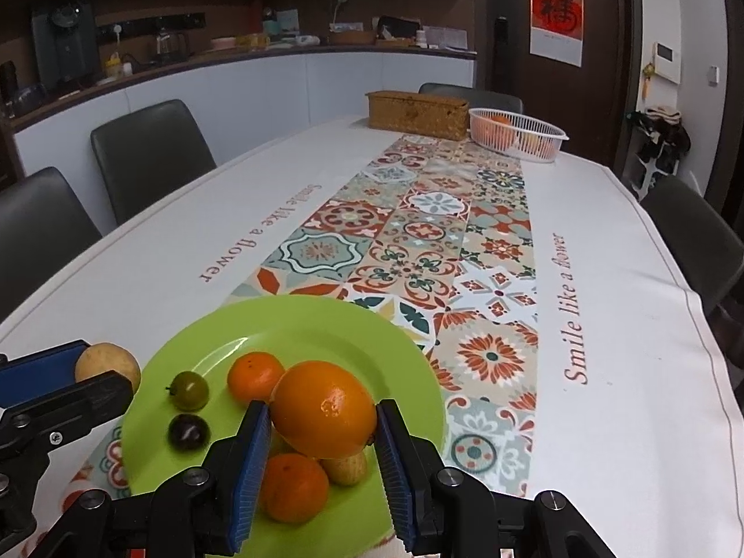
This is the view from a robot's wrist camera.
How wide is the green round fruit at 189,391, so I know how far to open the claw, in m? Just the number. 0.029
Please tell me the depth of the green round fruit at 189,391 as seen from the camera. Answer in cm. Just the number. 22.8
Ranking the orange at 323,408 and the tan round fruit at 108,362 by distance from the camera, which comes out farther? tan round fruit
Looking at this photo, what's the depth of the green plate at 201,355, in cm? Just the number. 26.8
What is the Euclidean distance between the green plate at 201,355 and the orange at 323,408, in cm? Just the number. 18.9
